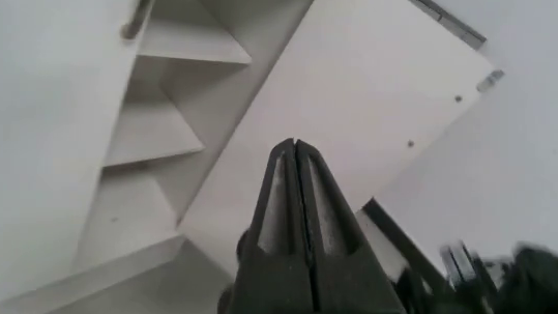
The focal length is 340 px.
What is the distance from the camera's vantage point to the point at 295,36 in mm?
493

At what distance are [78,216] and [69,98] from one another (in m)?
0.183

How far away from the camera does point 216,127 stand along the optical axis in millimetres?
604

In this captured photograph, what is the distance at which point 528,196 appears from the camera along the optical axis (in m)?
0.984

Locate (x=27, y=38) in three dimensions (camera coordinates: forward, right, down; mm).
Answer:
(257, -199, -94)

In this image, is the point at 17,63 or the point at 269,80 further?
the point at 269,80

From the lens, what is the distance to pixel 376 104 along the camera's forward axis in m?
0.471

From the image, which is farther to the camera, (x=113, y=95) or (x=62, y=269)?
(x=62, y=269)

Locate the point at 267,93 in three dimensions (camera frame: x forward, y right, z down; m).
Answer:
(0.539, -0.020, -0.100)

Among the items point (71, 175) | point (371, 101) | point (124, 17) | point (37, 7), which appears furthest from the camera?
point (371, 101)

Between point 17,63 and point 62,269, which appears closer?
point 17,63

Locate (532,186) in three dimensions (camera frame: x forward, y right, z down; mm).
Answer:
(976, 725, 84)

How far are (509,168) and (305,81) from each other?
0.822 meters

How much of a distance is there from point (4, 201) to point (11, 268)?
0.409ft

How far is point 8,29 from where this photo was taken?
0.244 metres

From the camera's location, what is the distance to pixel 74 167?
36.9cm

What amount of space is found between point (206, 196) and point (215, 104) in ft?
0.616

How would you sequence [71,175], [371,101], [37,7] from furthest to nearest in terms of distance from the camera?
[371,101]
[71,175]
[37,7]

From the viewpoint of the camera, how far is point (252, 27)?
52.1 cm

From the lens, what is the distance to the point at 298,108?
522mm

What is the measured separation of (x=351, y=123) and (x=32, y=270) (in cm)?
48.1

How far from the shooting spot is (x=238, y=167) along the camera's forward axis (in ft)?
1.980

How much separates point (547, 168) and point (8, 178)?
1192 mm
